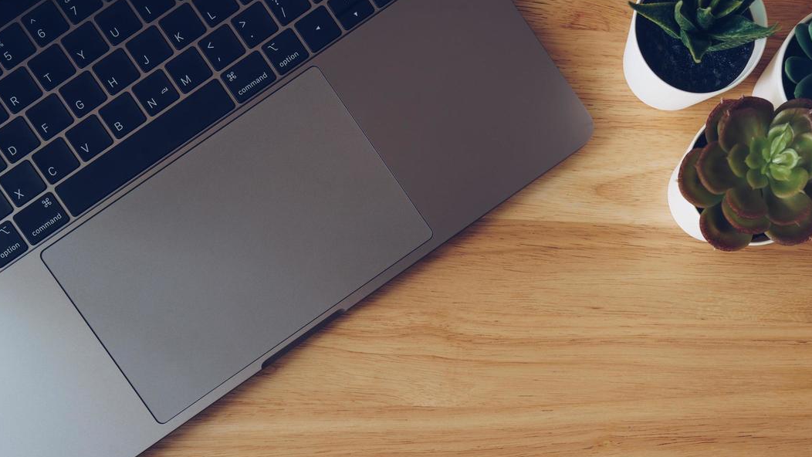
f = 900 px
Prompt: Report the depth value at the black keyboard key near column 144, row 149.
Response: around 42.6 centimeters

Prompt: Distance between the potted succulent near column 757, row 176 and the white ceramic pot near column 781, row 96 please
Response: around 5.7 centimeters

